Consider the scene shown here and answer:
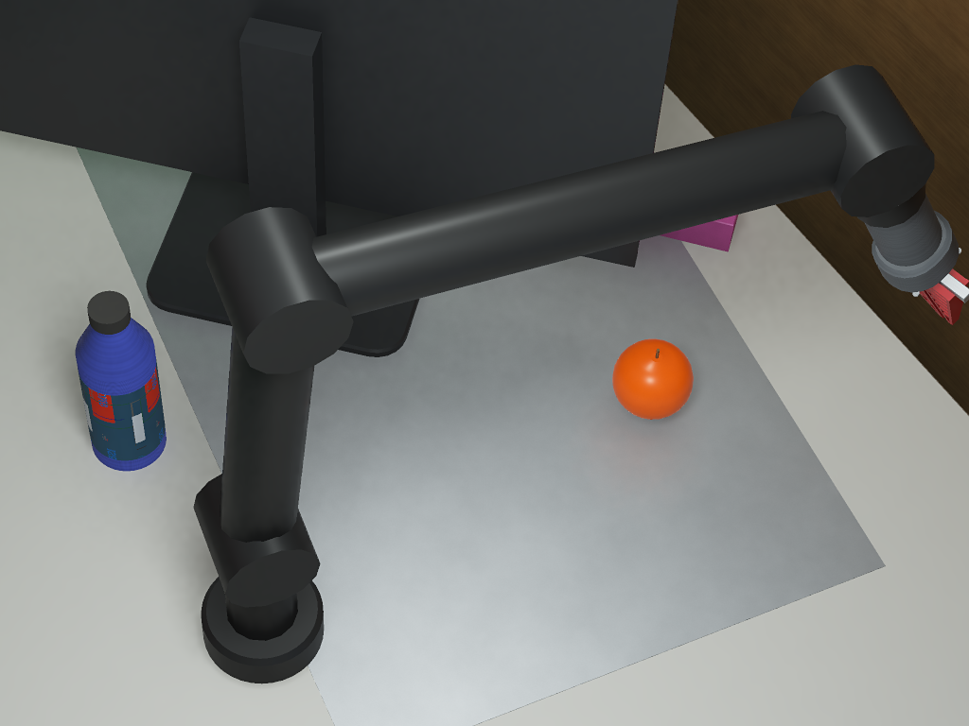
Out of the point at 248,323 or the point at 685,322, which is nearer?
the point at 248,323

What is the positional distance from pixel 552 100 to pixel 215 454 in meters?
0.387

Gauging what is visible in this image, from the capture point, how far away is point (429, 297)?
1829 mm

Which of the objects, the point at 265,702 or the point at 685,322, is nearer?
the point at 265,702

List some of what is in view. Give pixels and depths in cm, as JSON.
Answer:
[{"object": "bottle", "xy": [120, 386], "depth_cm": 162.6}]

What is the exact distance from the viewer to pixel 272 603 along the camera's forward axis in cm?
153.5

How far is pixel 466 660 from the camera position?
1.635 m

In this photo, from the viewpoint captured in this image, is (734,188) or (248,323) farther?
(734,188)

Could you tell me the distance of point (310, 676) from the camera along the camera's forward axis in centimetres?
162.2

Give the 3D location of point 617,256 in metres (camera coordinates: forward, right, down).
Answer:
(1.741, 0.105, -0.084)

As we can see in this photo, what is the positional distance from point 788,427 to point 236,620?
0.478 metres

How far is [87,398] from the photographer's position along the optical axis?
165.5cm

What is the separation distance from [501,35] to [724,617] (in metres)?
0.466

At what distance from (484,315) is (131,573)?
1.199ft

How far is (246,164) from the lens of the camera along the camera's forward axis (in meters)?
1.760

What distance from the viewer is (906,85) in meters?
2.058

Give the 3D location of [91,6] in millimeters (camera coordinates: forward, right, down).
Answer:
(1654, -294, -267)

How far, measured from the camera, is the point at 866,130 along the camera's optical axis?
4.631ft
